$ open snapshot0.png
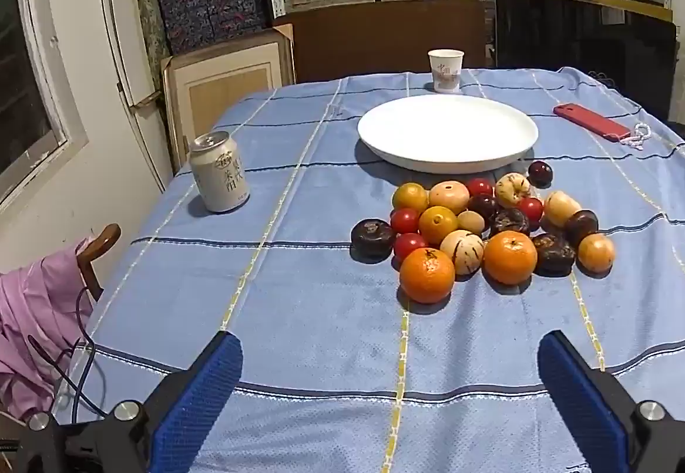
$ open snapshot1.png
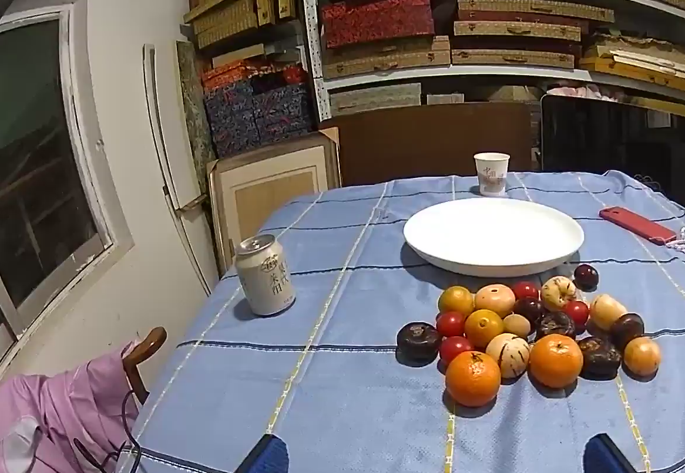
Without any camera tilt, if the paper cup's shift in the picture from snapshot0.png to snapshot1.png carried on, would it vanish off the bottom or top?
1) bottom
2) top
1) bottom
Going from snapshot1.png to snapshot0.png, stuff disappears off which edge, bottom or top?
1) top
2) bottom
1) top
